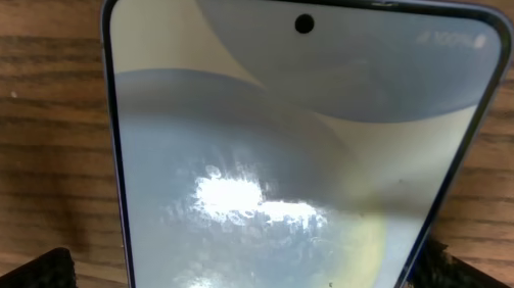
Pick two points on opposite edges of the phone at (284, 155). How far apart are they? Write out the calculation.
Actual size: about 8.2 cm
Endpoints: (114, 155), (463, 155)
Apparent size = 463 - 114 = 349 px
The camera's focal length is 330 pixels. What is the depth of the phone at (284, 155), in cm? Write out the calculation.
Depth = focal length * actual size / apparent size = 330 * 8.2 / 349 = 7.8 cm
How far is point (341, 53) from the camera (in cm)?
6.7
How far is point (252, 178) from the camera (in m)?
0.08
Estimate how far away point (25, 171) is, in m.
0.09
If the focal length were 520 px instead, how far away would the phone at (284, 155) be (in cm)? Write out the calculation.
Depth = focal length * actual size / apparent size = 520 * 8.2 / 349 = 12.2 cm
